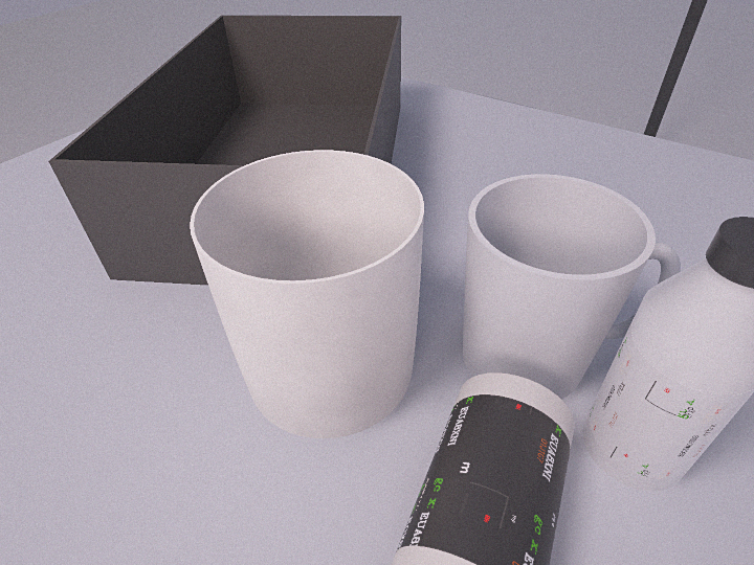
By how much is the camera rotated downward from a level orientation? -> 43 deg
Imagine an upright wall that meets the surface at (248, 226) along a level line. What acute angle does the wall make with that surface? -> 0 deg
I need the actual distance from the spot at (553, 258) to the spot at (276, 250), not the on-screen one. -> 187 mm
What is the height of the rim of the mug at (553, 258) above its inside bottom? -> 113 mm
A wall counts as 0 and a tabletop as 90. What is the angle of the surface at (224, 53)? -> 1 deg
